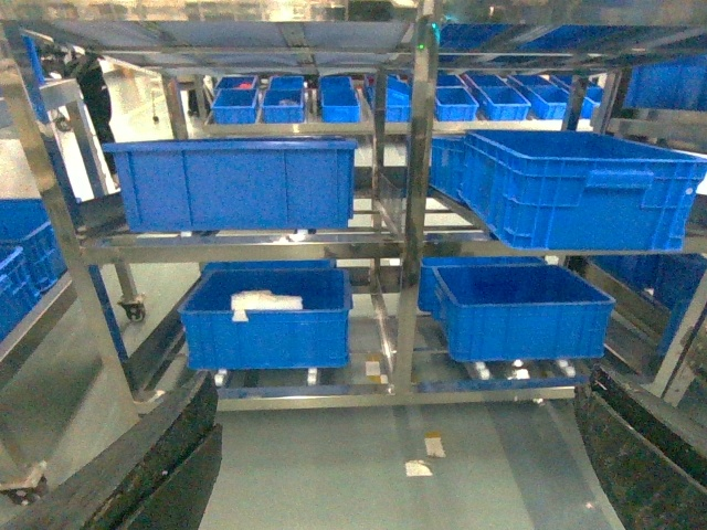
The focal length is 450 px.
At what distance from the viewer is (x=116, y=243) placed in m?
0.861

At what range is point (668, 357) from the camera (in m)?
1.057

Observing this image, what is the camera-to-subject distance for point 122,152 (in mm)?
832

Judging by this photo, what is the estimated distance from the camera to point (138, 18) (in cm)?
67.9

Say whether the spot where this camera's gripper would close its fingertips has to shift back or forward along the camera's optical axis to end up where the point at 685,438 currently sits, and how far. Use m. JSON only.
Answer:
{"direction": "back", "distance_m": 0.023}

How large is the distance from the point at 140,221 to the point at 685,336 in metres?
1.214

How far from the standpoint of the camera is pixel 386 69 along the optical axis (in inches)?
48.75

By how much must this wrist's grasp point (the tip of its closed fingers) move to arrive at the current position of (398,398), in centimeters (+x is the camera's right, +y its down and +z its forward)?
(7.4, 27.0, 98.0)

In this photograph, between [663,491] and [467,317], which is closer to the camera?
[663,491]

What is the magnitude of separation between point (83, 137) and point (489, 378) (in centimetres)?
137.8

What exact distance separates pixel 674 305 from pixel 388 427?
33.89 inches

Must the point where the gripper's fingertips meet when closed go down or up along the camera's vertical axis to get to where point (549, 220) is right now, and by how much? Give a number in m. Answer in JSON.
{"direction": "up", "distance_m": 0.120}

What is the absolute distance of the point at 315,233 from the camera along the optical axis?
0.930 meters

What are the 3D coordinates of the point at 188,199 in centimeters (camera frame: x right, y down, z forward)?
(-34.2, -15.2, 86.9)

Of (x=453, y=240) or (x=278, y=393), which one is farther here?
(x=278, y=393)

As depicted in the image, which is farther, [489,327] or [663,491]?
[489,327]

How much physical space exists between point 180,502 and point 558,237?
2.593 ft

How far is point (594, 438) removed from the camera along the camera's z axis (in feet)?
0.316

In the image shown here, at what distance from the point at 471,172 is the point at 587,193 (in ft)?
1.104

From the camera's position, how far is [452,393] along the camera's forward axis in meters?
1.099

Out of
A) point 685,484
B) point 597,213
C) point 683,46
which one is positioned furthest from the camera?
point 683,46

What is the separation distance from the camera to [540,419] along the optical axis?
4.467 feet

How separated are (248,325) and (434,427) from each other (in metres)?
0.640

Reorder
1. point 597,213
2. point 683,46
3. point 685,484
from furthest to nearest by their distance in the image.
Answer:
point 683,46 > point 597,213 > point 685,484

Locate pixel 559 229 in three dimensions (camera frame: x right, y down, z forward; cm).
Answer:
(33.6, -8.3, 76.6)

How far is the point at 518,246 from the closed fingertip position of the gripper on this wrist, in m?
0.736

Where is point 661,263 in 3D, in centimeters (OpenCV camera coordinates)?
(87.9, -4.1, 131.5)
